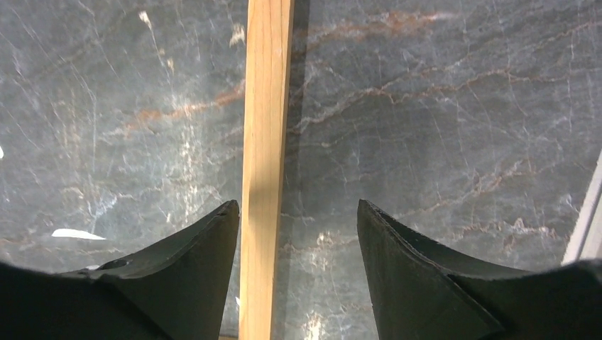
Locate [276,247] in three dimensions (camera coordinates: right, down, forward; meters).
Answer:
(-0.012, 0.040, 0.160)

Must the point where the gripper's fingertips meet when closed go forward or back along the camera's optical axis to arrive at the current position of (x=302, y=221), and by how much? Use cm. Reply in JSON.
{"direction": "forward", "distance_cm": 2.3}

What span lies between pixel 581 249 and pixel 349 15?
17.4cm

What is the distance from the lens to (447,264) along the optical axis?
73 millimetres

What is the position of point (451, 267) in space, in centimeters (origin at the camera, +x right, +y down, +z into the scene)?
(3.5, 2.2, 6.9)

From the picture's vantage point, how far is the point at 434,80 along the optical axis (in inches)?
5.83

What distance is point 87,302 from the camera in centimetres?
4.9

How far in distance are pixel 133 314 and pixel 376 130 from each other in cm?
13.1

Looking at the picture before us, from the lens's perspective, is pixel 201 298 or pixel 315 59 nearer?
pixel 201 298

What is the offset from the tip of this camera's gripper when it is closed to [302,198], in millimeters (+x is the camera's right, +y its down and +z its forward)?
(3, -2, 20)

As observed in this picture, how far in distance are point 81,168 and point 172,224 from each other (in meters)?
0.061

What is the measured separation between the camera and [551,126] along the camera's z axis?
14.9 centimetres

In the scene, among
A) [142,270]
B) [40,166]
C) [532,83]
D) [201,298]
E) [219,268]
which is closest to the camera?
[142,270]

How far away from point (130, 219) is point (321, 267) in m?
0.116

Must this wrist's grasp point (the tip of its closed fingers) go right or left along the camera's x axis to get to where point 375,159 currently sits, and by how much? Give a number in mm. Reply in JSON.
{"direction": "right", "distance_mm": 41}

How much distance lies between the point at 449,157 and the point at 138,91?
0.166 m

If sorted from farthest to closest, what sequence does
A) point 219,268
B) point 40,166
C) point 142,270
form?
point 40,166, point 219,268, point 142,270

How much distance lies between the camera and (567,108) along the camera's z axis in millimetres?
146

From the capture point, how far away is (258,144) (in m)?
0.146

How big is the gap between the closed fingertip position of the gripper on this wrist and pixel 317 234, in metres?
0.033

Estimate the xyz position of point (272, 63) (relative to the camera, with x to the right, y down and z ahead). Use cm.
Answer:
(-1.2, -4.9, 14.0)

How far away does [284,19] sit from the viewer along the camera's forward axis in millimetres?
139

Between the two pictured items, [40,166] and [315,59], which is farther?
[40,166]

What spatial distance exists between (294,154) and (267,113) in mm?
30

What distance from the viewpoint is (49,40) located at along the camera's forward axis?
0.521ft

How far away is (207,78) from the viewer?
6.18 inches
